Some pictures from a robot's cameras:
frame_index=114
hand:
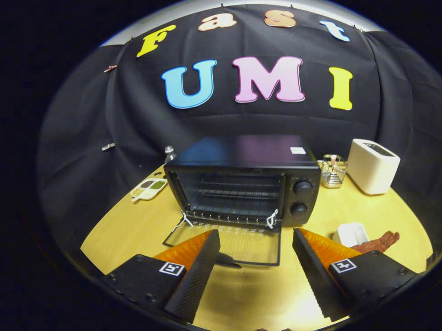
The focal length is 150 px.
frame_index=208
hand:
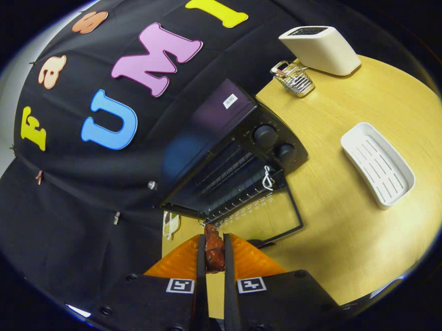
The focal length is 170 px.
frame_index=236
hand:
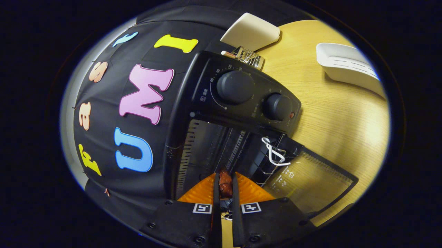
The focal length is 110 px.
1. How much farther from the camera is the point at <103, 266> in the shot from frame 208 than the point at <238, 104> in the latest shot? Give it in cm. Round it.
52 centimetres.
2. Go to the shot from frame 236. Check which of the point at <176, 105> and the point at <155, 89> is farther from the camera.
The point at <155, 89>.
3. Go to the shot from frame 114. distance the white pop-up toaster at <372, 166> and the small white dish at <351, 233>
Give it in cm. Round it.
26 centimetres.
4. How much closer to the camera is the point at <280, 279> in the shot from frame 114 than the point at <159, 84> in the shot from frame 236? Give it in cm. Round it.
33 centimetres.
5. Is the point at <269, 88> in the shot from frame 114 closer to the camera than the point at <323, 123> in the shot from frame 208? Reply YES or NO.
NO.
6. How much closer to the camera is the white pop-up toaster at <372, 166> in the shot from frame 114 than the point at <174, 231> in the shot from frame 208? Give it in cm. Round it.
34 centimetres.
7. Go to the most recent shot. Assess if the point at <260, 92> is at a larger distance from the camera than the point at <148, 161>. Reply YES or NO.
NO.
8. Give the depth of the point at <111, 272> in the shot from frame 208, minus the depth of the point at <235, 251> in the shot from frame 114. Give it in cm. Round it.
35 centimetres.
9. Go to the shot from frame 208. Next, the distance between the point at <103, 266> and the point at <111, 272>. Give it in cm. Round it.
6 centimetres.
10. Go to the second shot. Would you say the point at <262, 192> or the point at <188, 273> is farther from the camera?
The point at <262, 192>.
